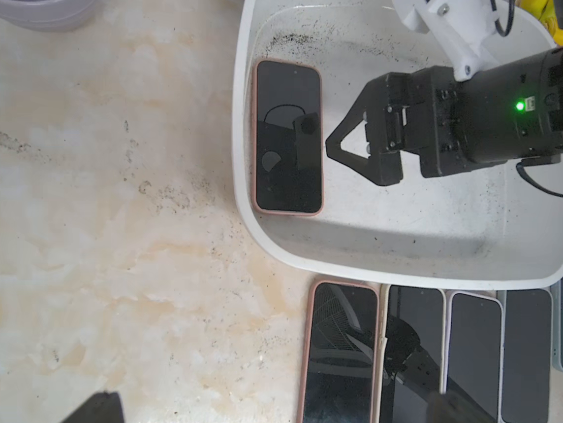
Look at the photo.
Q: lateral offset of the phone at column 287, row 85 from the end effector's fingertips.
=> The lateral move that lines the hand up with the phone at column 287, row 85 is 2.7 centimetres right.
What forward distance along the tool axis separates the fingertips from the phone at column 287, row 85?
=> The forward offset of the phone at column 287, row 85 from the gripper's fingertips along the approach axis is 28.8 centimetres.
